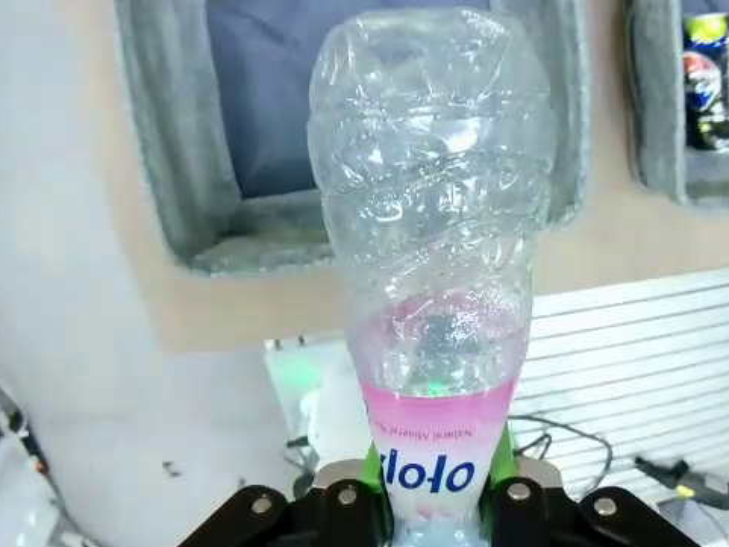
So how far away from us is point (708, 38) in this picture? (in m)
0.314m.

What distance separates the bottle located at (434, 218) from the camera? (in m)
0.096m.

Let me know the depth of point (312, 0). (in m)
0.358m.

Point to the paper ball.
No paper ball in view.

